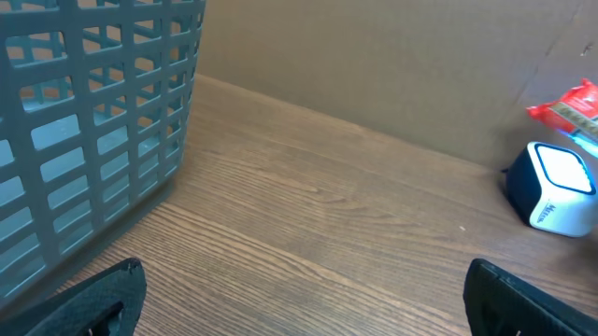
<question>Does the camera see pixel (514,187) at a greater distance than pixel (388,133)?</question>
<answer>no</answer>
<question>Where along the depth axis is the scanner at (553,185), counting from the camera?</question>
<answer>16.4 in</answer>
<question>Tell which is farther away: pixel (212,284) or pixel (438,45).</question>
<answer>pixel (438,45)</answer>
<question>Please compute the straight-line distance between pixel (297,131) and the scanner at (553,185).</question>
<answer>15.2 in</answer>
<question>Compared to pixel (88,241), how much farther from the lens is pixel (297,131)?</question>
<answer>12.2 in</answer>
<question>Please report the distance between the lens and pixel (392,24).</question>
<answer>20.3 in</answer>
